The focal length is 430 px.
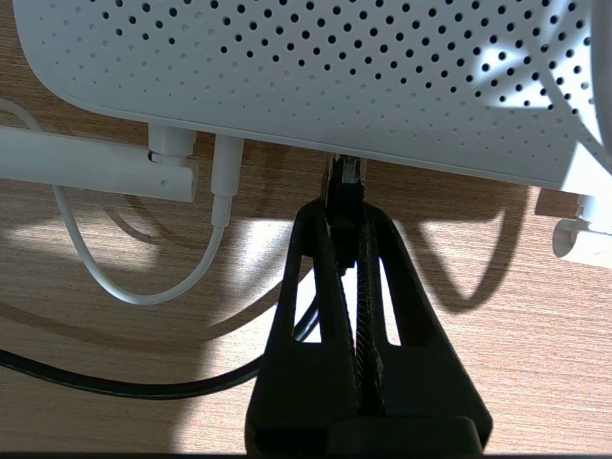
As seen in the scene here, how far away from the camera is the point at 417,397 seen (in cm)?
7.7

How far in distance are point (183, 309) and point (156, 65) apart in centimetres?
9.5

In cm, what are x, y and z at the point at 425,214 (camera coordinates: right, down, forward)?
(4.2, -0.5, 15.2)

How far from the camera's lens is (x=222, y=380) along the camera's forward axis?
16.9cm

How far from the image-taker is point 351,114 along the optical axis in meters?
0.106

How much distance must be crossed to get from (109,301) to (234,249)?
2.16 inches

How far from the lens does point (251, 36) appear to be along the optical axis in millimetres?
99

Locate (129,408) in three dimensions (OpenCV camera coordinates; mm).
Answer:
(-76, 77, 181)

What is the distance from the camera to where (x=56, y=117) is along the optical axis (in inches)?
5.59

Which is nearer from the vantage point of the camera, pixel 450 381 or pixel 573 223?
pixel 450 381

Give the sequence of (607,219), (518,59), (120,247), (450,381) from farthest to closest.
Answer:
(120,247)
(607,219)
(518,59)
(450,381)

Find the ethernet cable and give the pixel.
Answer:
(82,382)

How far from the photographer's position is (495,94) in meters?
0.103

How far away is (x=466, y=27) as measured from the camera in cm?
9.8

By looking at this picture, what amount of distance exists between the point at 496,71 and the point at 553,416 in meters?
0.153

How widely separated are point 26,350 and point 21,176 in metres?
0.091

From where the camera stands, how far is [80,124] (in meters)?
0.142

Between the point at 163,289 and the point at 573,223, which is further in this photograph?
the point at 163,289
